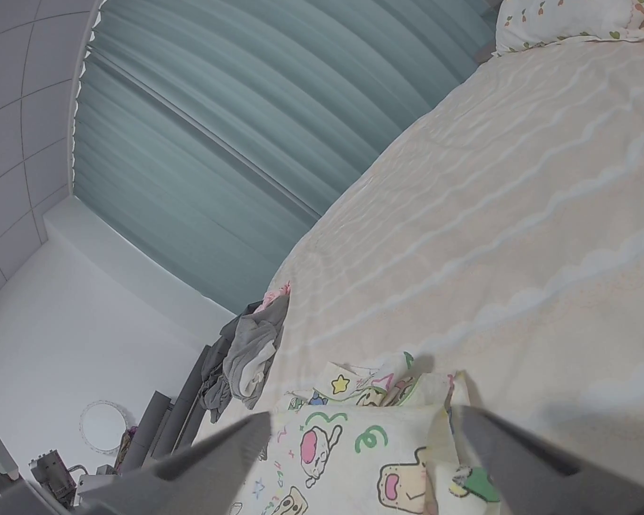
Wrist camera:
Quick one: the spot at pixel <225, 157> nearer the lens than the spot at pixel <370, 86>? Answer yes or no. no
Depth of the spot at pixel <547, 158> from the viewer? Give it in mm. 183 mm
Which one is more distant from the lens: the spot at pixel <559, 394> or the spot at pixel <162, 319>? the spot at pixel <162, 319>
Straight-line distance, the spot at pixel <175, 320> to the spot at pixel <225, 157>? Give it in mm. 1649 mm
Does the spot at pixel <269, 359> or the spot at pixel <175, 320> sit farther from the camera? the spot at pixel <175, 320>
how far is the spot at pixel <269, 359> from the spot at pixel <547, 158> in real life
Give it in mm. 617 mm
